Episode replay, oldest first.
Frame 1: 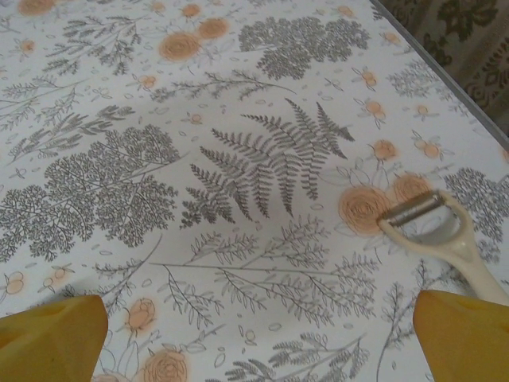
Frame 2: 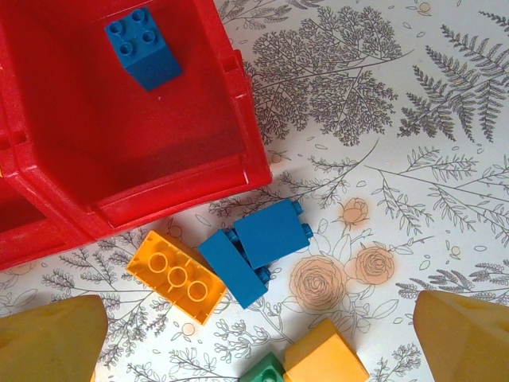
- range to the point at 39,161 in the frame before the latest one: 25.6 centimeters
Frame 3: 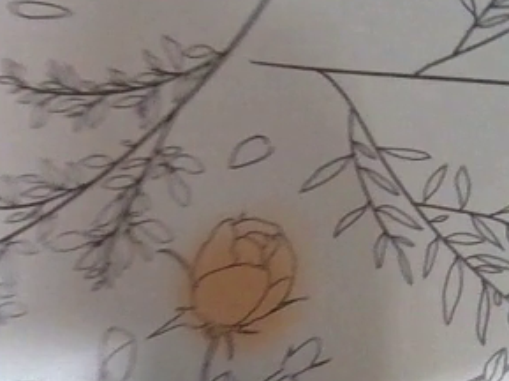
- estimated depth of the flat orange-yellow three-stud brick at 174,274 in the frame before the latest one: 20.6 centimeters
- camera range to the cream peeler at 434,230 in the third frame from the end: 22.5 centimeters
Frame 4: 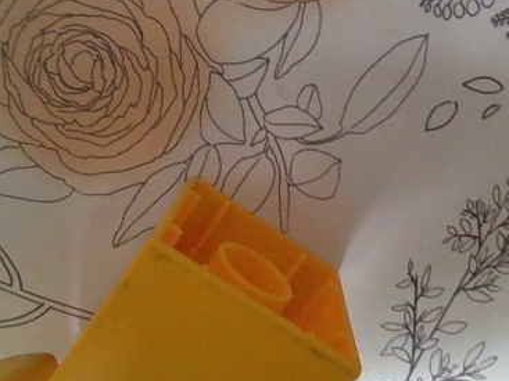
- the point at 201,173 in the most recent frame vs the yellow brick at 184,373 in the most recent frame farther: the point at 201,173 in the most recent frame
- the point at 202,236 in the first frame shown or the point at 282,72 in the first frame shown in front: the point at 202,236 in the first frame shown
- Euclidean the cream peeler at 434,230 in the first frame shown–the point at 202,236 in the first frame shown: 16.9 centimeters
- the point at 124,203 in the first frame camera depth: 23.9 centimeters
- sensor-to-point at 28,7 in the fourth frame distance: 8.9 centimeters
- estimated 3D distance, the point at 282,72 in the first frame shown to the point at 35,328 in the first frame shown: 27.6 centimeters
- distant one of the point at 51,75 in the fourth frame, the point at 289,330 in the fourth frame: the point at 51,75 in the fourth frame
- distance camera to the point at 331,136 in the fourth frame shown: 9.2 centimeters
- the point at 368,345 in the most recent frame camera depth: 10.2 centimeters
